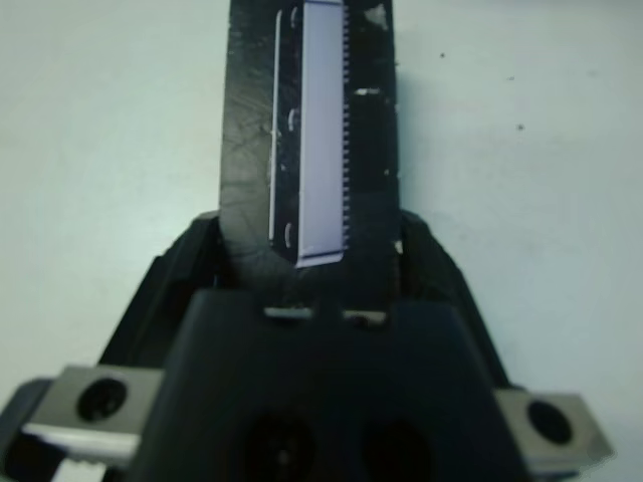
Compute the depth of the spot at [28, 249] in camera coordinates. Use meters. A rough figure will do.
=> The distance between the lens and the spot at [28, 249] is 0.12 meters.
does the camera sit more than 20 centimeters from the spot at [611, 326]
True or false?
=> False
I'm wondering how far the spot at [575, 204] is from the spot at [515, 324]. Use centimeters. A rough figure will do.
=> A straight line from the spot at [515, 324] to the spot at [575, 204] would be 5 centimeters long.
